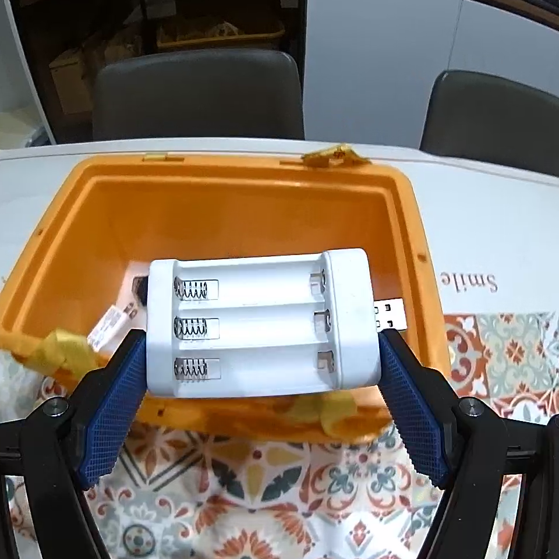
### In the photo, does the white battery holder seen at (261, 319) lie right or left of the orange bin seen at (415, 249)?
left

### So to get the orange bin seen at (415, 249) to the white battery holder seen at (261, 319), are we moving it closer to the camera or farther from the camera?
closer

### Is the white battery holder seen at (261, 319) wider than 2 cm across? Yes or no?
yes

